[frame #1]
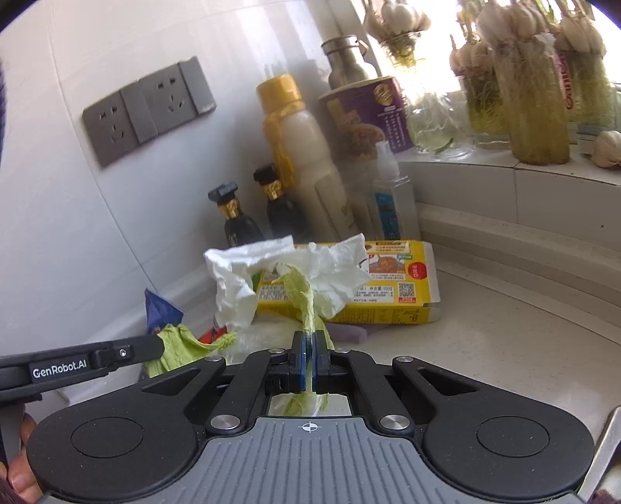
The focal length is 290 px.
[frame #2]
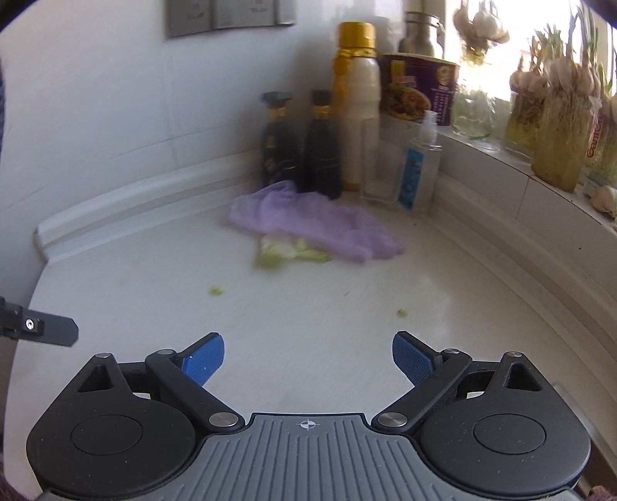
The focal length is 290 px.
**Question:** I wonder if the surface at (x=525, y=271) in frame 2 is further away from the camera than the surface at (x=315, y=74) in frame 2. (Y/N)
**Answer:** N

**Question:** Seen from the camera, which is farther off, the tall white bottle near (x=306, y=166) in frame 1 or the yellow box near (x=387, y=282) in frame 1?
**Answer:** tall white bottle

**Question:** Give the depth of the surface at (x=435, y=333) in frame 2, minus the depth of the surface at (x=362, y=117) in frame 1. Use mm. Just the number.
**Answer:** -106

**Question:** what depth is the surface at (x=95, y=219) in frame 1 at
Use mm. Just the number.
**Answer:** 296

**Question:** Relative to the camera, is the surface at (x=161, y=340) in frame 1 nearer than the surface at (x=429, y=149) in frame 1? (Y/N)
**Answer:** Y

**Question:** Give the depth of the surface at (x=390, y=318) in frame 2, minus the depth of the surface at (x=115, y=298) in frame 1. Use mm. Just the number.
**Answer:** -98

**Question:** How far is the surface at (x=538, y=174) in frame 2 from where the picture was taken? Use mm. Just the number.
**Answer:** 225

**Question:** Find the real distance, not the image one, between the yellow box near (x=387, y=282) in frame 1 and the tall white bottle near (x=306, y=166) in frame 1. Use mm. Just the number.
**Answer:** 179

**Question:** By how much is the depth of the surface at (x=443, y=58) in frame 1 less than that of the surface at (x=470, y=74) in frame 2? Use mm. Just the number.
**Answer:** 40

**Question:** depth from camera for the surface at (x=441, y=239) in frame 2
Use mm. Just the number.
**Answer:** 326

